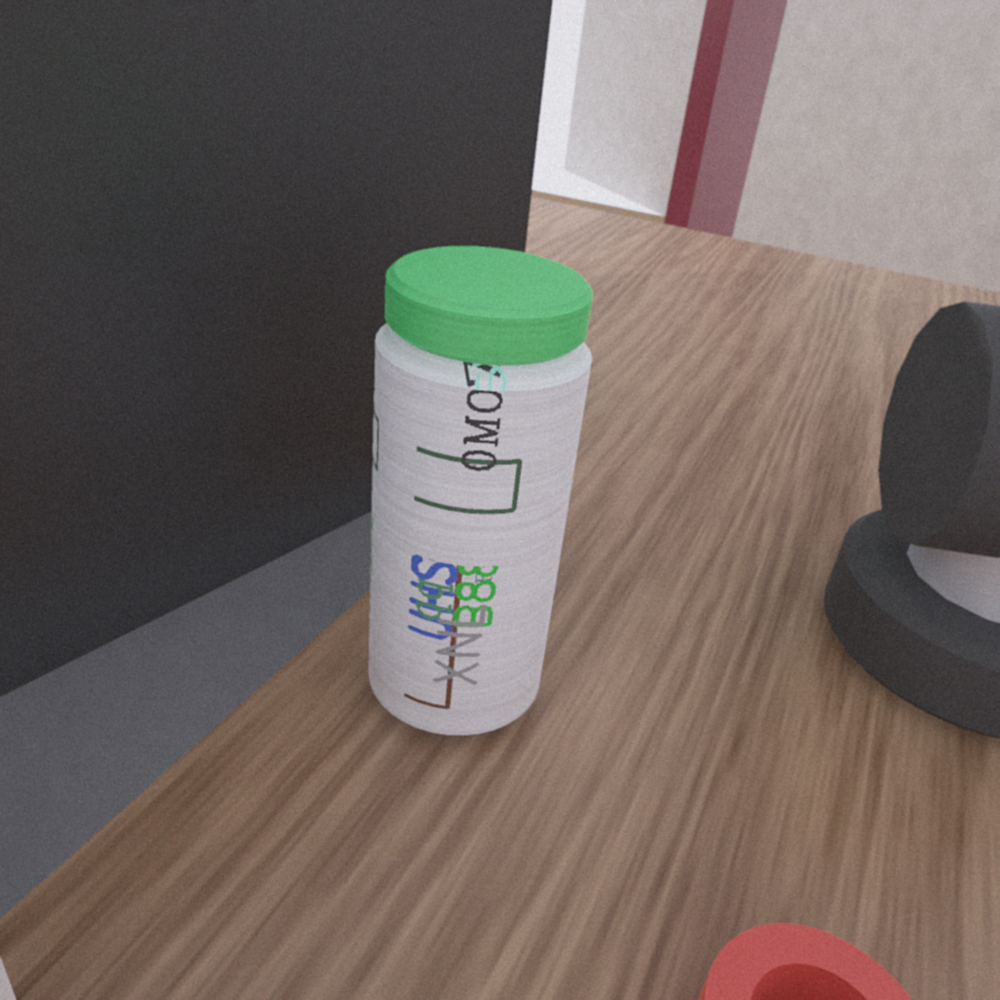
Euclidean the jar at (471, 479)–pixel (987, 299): 0.753 m.
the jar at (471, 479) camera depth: 0.227 m.
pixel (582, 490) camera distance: 0.429 m.
